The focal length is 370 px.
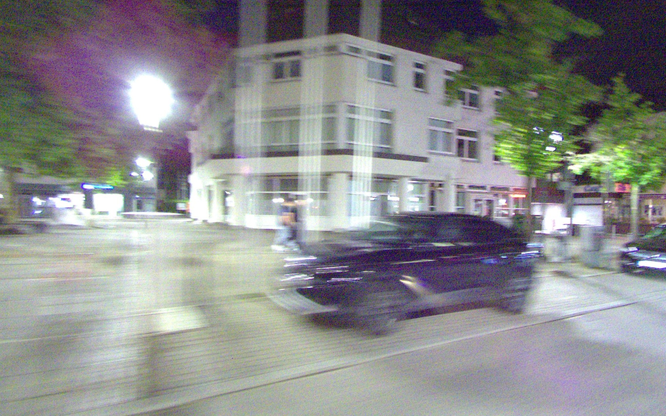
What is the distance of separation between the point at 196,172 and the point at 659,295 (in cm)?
3468

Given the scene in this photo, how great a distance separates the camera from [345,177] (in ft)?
71.8

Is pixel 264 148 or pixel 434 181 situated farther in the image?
pixel 434 181

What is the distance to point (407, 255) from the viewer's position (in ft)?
15.6

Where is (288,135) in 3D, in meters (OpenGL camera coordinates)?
(-2.77, 4.35, -23.12)

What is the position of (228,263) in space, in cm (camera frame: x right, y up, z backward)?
(-283, -145, -1001)

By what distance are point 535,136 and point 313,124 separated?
6.61m

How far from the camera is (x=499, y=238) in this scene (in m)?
5.80

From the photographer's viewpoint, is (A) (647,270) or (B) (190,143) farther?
(B) (190,143)

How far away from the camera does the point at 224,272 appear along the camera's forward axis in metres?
8.74

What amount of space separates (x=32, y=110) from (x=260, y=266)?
41.0 ft

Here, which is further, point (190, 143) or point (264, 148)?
point (190, 143)

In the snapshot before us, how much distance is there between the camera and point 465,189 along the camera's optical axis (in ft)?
92.8

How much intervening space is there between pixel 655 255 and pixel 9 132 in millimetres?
19499

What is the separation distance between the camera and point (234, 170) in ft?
74.5

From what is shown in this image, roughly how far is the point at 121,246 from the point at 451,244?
12.7 m

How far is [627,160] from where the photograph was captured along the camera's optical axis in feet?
49.4

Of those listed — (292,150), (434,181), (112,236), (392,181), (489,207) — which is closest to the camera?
(112,236)

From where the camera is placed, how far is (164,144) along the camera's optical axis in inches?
940

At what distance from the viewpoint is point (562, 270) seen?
10.2 m

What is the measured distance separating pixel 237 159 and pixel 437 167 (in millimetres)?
13024

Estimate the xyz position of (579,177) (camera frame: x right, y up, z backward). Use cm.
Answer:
(2207, 265, -3360)

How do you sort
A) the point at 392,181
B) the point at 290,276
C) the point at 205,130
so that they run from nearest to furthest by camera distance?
the point at 290,276, the point at 392,181, the point at 205,130
